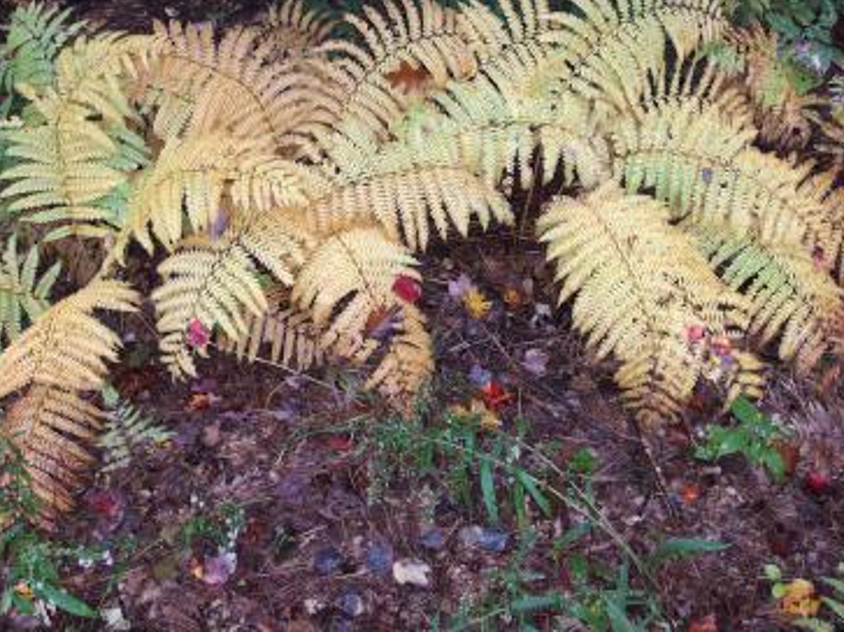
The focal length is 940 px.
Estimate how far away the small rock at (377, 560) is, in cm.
251.4
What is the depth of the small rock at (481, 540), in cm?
255.1
